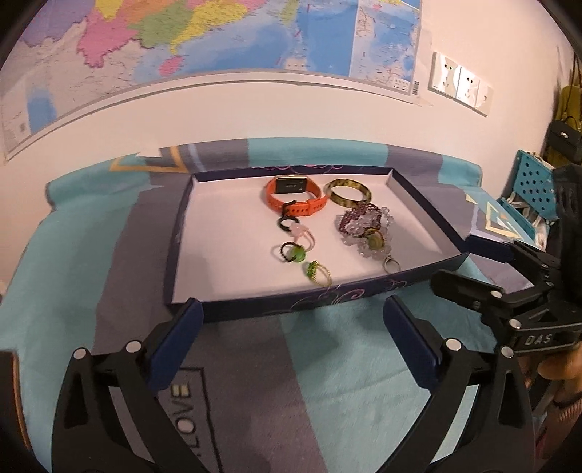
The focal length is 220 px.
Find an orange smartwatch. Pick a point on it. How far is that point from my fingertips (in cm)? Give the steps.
Where the fingertips would meet: at (291, 293), depth ≈ 13.1 cm
Orange smartwatch: at (282, 184), depth ≈ 27.2 cm
Ahead = object depth - fingertip depth = 27.2 - 13.1 = 14.1 cm
Right of the fingertips ≈ -1.2 cm
Down from the fingertips ≈ -9.7 cm
Total distance = sqrt(ahead^2 + right^2 + down^2) = sqrt(14.1^2 + (-1.2)^2 + (-9.7)^2) = 17.2 cm
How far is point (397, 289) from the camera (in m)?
0.19
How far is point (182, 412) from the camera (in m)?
0.10
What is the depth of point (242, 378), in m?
0.12
